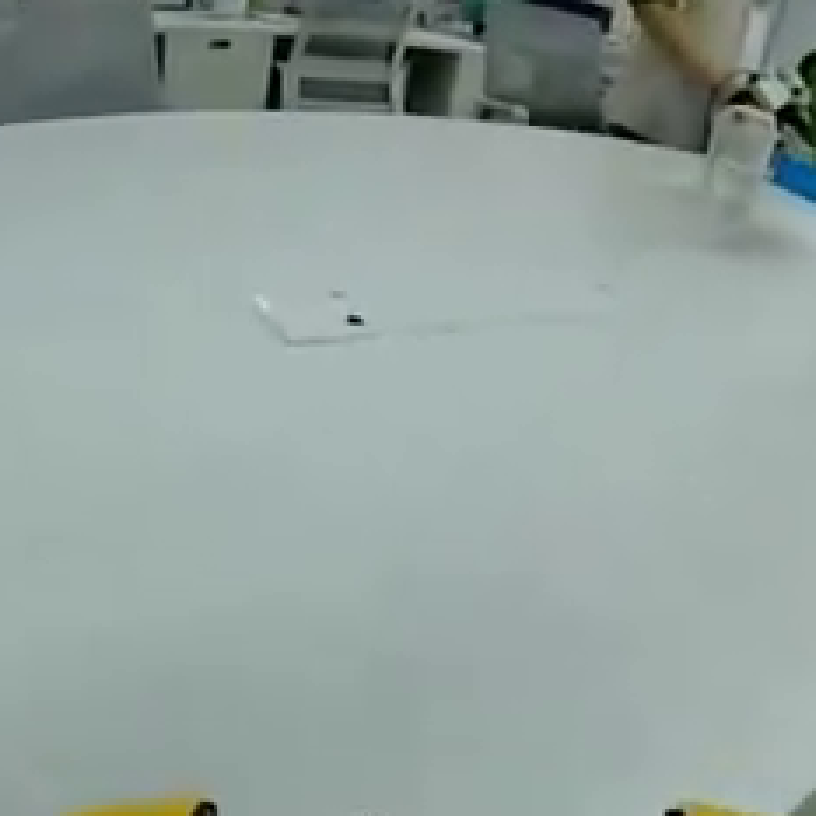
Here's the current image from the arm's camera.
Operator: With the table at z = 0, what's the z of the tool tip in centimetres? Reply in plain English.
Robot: The tool tip's height over the table is 6.9 centimetres.
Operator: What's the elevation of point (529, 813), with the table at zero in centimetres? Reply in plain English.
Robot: Measured up from the table, point (529, 813) is at 0.0 centimetres.
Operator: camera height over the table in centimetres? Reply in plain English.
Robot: The camera is 18.2 centimetres above the table.
